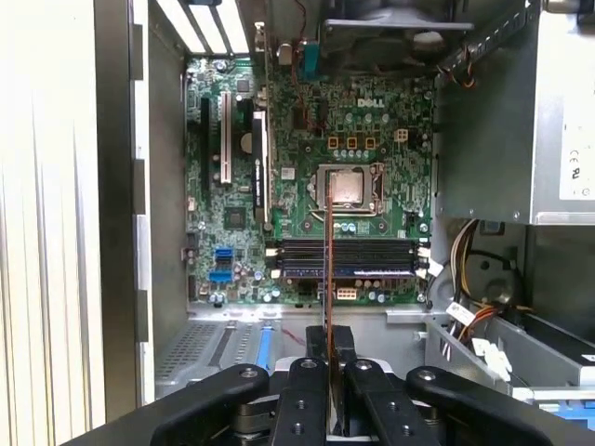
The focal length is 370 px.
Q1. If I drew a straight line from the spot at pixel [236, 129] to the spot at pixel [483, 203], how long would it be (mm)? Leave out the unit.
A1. 230

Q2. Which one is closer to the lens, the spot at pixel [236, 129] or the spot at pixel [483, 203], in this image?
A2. spot at pixel [483, 203]

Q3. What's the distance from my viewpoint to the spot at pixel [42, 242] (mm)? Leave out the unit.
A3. 382

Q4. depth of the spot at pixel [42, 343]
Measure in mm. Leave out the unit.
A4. 390

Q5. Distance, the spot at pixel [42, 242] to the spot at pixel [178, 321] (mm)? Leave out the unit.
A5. 175

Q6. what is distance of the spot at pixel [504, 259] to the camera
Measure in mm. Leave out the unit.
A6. 384

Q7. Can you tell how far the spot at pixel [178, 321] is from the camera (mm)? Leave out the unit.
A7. 348

